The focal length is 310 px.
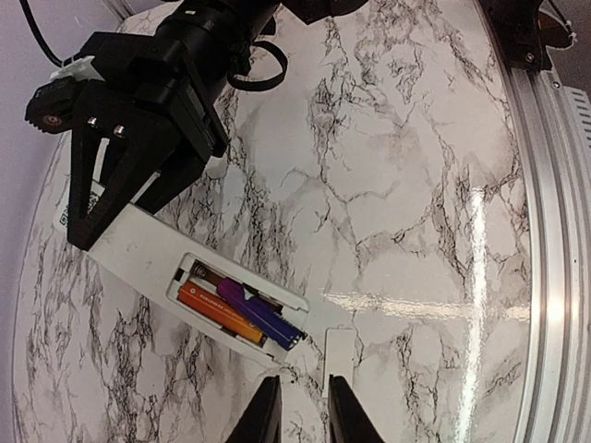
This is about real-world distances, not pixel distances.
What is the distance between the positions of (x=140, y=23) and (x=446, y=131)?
2.062 ft

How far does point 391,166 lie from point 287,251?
0.417ft

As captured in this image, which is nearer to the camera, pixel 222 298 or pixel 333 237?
pixel 222 298

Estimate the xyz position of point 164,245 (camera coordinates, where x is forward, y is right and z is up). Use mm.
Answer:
(135, -63, -8)

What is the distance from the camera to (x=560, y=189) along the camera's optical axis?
0.778ft

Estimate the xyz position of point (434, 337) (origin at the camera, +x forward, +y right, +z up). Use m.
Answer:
(0.236, 0.112, -0.092)

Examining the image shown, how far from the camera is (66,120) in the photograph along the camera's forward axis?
0.546 ft

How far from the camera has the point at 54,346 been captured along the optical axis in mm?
328

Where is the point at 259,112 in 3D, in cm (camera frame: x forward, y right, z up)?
(34.1, -4.8, 13.4)

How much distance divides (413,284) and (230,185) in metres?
0.207

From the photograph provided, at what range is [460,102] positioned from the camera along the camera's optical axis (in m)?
0.288

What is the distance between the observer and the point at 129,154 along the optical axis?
0.416 ft

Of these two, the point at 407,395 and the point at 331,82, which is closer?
the point at 407,395

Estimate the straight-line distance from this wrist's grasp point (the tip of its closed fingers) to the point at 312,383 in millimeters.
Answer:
176

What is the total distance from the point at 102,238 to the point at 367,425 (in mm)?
144

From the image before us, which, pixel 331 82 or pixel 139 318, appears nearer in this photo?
pixel 139 318

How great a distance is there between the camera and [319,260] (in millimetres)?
278

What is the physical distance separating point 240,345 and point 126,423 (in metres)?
0.288

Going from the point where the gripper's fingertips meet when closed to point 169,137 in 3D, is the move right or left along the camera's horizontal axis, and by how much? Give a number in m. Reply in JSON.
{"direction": "left", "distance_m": 0.063}

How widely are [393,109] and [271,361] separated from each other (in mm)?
277

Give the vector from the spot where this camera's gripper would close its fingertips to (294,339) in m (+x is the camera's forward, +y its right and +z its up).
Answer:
(0.027, -0.004, 0.008)

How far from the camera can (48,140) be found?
449 millimetres

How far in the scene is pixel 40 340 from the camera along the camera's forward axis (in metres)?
0.339

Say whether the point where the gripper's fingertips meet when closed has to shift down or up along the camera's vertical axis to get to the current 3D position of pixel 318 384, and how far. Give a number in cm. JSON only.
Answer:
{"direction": "down", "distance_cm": 8.2}

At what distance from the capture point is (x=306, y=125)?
32.2cm

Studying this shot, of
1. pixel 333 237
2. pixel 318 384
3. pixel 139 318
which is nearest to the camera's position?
pixel 318 384

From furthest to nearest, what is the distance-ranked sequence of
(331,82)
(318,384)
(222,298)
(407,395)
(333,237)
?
(331,82)
(333,237)
(318,384)
(407,395)
(222,298)
